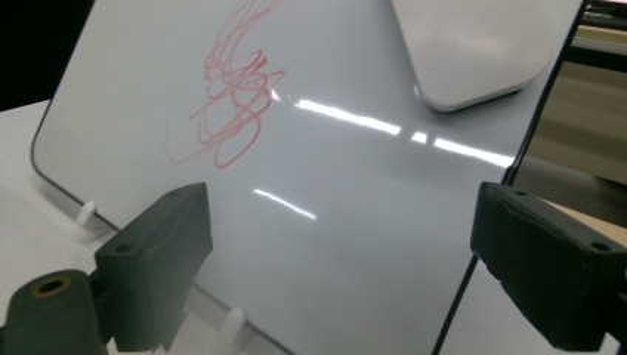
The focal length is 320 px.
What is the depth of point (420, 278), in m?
0.169
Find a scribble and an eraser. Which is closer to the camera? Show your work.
Scribble: pixel (232, 104), depth: about 23.7 cm
Eraser: pixel (472, 51), depth: about 17.0 cm
Compare the depths: 17.0 < 23.7
Closer to the camera: eraser
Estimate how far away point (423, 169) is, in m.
0.180
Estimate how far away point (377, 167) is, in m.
0.189
